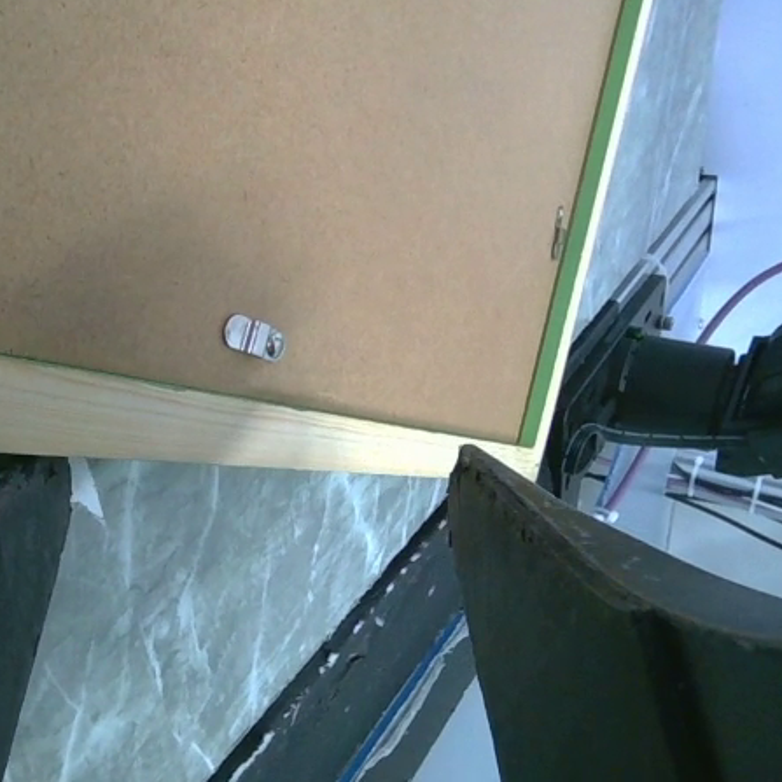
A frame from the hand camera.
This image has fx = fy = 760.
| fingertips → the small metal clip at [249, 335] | 4 cm |
